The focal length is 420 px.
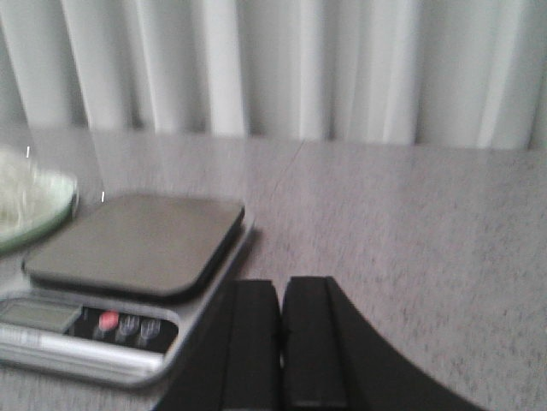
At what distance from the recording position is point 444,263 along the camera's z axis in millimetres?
362

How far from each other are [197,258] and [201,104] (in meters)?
0.489

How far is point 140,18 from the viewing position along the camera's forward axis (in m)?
0.651

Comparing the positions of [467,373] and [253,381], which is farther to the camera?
[467,373]

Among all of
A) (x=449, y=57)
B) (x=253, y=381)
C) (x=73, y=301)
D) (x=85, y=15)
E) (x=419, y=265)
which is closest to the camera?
(x=253, y=381)

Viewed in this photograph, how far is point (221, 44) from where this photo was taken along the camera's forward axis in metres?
0.656

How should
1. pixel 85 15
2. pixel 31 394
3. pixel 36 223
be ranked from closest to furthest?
pixel 31 394, pixel 36 223, pixel 85 15

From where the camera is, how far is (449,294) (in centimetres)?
32.5

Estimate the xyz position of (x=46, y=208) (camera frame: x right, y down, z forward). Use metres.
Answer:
(-0.223, 0.013, 0.422)

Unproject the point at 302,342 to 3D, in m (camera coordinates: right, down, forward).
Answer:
(0.007, 0.031, 0.089)

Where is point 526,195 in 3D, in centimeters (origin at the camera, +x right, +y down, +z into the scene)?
(28.5, 0.0, 47.4)

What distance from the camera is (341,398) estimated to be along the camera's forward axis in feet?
0.246

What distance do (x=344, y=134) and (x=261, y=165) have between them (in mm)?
186

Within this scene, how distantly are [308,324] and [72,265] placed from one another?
259 mm

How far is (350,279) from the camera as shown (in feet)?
1.127

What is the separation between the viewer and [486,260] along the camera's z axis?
36.4cm

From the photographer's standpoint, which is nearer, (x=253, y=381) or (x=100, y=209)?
(x=253, y=381)

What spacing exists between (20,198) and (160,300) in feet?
0.736

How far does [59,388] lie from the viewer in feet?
0.827

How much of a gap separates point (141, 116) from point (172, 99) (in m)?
0.094

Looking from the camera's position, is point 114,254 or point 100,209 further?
point 100,209

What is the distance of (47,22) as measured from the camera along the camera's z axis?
725mm

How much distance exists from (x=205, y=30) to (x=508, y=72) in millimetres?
448
